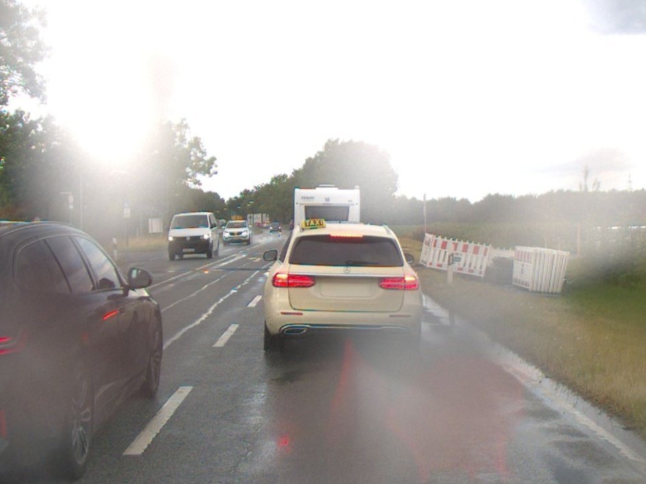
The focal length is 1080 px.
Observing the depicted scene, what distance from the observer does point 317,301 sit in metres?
11.7

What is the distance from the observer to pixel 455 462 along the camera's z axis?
701 cm

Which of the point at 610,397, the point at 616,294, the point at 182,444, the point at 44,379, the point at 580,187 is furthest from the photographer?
the point at 580,187

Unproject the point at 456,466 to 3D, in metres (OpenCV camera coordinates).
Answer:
(0.85, 1.36, 6.90)

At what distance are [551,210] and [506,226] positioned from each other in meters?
22.1

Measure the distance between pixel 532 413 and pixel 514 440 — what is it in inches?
39.0

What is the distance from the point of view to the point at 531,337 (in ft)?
43.3

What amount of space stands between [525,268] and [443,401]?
18.7m

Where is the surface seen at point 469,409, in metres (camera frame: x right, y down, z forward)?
(1.22, 1.32, 9.00)

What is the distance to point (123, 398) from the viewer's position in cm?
778

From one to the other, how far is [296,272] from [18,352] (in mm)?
6792

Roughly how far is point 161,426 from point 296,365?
3.58 m

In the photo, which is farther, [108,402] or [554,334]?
[554,334]

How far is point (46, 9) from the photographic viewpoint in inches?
1682

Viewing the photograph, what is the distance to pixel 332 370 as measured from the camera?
1154cm

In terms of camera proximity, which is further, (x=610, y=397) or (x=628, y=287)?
(x=628, y=287)

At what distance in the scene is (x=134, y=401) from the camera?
338 inches

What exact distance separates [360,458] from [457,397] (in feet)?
7.34

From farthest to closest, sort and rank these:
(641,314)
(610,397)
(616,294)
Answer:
(616,294)
(641,314)
(610,397)

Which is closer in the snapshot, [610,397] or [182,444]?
[182,444]

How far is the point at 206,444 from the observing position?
24.8 ft

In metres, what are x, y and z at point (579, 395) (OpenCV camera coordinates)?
(2.43, 1.39, 10.29)

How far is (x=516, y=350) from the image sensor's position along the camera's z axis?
13.1 metres
